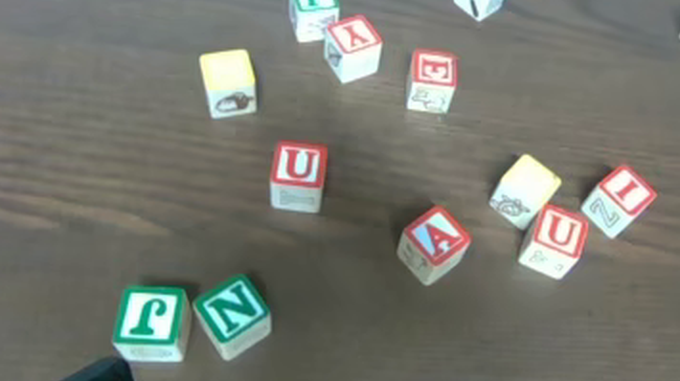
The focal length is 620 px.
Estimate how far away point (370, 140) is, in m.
0.427
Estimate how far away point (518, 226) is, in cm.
41.2
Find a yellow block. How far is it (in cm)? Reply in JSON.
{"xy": [225, 66], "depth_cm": 39.9}
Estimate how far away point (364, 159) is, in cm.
41.8
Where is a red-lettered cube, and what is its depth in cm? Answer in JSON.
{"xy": [621, 196], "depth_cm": 40.1}
